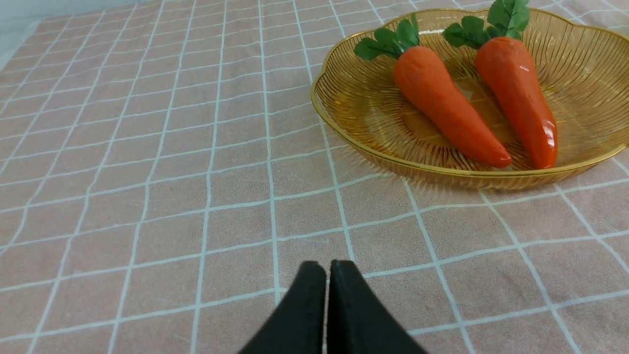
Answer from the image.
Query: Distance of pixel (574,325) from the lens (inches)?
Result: Somewhere near 8.8 inches.
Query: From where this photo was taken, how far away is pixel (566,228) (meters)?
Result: Close to 0.267 meters.
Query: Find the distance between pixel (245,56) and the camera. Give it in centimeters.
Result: Its depth is about 48.5 centimeters.
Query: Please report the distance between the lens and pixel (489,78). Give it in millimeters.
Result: That's 354 millimeters.
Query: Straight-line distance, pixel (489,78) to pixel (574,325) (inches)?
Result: About 8.0 inches, straight-line.
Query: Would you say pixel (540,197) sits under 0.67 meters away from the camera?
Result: yes
